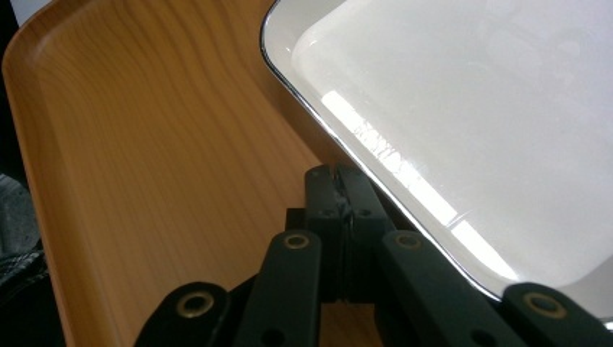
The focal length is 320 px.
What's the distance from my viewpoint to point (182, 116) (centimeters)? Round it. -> 15 centimeters.
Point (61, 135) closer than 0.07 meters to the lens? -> No.
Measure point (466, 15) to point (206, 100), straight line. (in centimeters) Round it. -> 12 centimeters.
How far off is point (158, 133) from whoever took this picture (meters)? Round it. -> 0.15 meters.
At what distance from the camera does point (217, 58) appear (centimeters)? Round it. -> 16 centimeters.
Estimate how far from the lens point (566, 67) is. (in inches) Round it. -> 4 inches.
